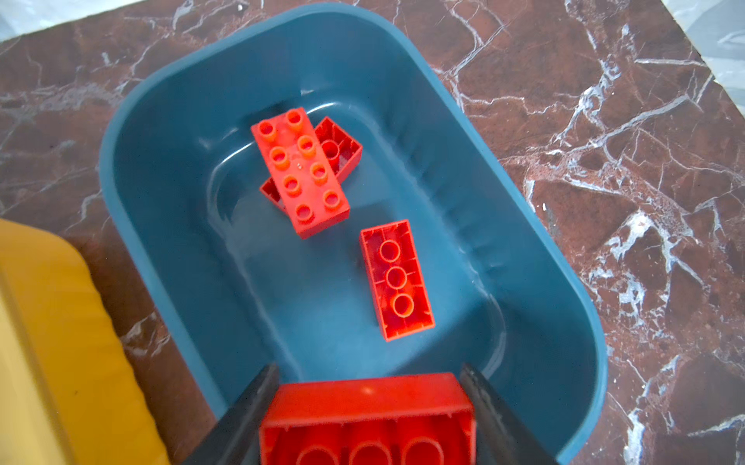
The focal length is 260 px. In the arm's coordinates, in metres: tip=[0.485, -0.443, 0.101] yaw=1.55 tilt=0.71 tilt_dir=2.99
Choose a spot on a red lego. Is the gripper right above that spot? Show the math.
Red lego: pixel (391, 420)
Spot straight below the gripper: (369, 382)
Offset right in the picture ≈ 0.005 m
Offset up in the picture ≈ -0.005 m
Picture right, in the arm's axes = (cos(yaw), sin(yaw)) = (cos(1.55), sin(1.55)) = (0.021, 1.000)
Picture up, in the arm's axes = (-sin(yaw), cos(yaw)) = (-1.000, 0.021)
Move = offset right × picture right + offset up × picture up = 0.005 × (0.021, 1.000) + (-0.005) × (-1.000, 0.021) = (0.005, 0.005) m
New position = tip + move = (0.485, -0.443) + (0.005, 0.005) = (0.490, -0.438) m
Length of the move = √(0.005² + 0.005²) = 0.007 m
Lined up (within 0.02 m)? 0.007 < 0.02, so yes
